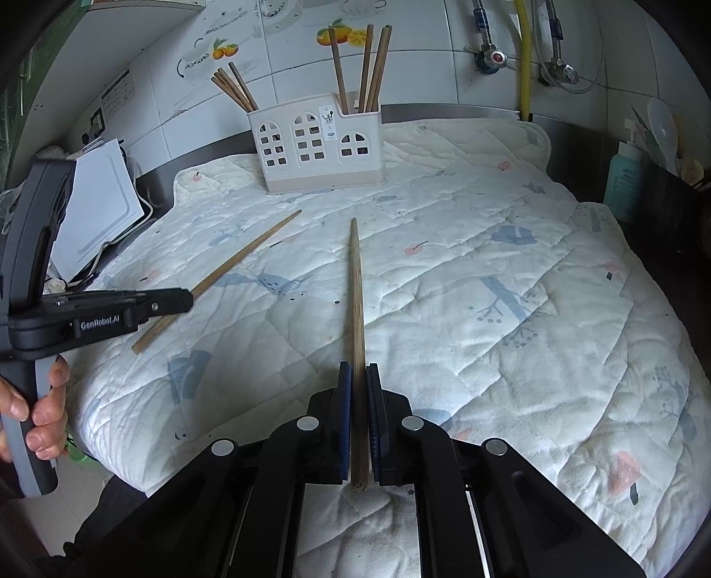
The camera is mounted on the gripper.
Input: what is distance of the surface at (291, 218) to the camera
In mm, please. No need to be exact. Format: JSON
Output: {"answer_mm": 303}
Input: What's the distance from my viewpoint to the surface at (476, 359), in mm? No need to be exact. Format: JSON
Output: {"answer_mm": 130}
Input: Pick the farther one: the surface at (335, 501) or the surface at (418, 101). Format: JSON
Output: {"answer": "surface at (418, 101)"}
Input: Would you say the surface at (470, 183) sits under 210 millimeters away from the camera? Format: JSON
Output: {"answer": false}
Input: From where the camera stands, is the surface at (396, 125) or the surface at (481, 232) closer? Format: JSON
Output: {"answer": "surface at (481, 232)"}
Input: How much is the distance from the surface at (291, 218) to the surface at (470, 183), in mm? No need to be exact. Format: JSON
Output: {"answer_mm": 245}
